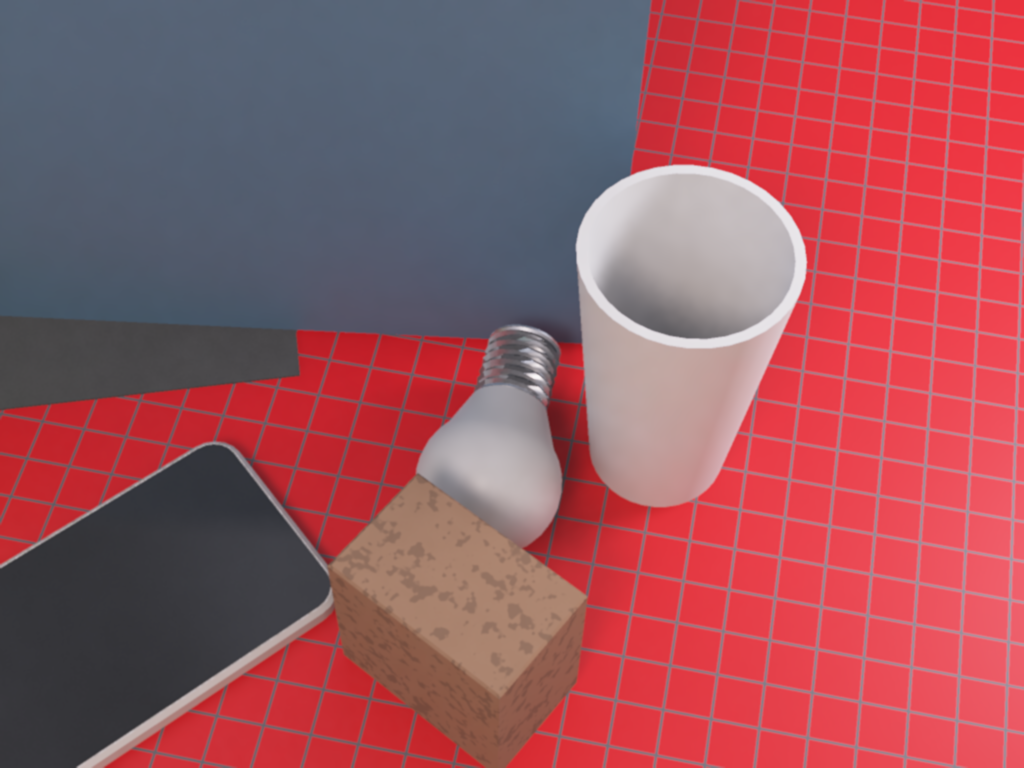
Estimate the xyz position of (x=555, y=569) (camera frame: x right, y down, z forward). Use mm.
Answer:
(14, 61, 525)

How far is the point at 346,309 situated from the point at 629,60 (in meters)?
0.158

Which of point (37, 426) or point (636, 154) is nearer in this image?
point (37, 426)

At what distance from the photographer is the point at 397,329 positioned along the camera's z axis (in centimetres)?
57.1

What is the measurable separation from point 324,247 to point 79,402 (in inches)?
4.18

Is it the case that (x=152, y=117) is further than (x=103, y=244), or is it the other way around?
(x=103, y=244)

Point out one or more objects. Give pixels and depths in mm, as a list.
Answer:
- box (458, 621): 444 mm
- cup (686, 286): 514 mm

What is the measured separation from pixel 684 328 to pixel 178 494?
6.98 inches

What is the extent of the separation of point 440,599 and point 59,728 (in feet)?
0.430

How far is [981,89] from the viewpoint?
64.5cm

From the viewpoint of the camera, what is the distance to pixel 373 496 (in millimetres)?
539

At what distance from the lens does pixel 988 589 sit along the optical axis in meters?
0.524

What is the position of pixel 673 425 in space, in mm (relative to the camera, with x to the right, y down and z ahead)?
(49, 13, 483)

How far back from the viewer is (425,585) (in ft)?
1.476

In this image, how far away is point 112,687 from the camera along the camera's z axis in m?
0.492

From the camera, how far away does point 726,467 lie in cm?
54.7

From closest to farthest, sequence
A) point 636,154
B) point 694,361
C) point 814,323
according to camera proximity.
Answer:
1. point 694,361
2. point 814,323
3. point 636,154

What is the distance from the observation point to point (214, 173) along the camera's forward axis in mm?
503
